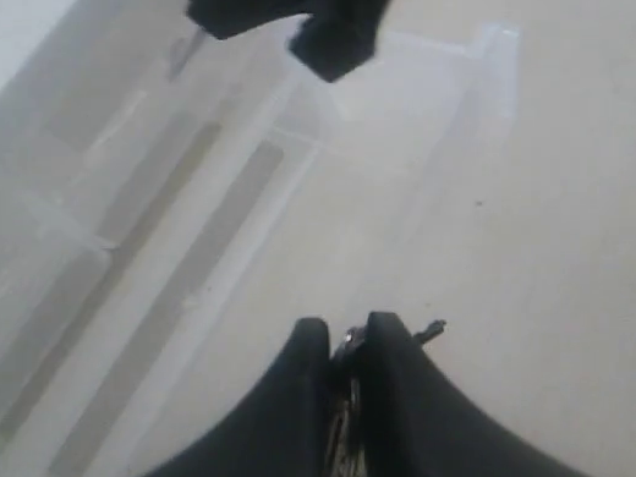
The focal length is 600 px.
<question>What is the Euclidean distance between pixel (497, 31) and pixel (314, 267) in cm?</question>
<answer>21.8</answer>
<question>Work out how far pixel (513, 235) is from the camera's viewpoint. [cm]</question>
<answer>37.1</answer>
<question>How far off is pixel (547, 185) from pixel (357, 202) in cm?</question>
<answer>12.6</answer>
<question>Give me the range from the camera to pixel (34, 3). [cm]</question>
<answer>24.0</answer>
<question>From where this photo was taken, how far away is pixel (314, 267) in cm?</question>
<answer>41.2</answer>
<question>between pixel (497, 31) and pixel (547, 185) which is further from camera</question>
<answer>pixel (497, 31)</answer>
<question>What's the depth to pixel (599, 73) in cm?</question>
<answer>39.4</answer>
<question>What depth would a depth sensor at the camera report for pixel (357, 202) in cm?</question>
<answer>42.1</answer>
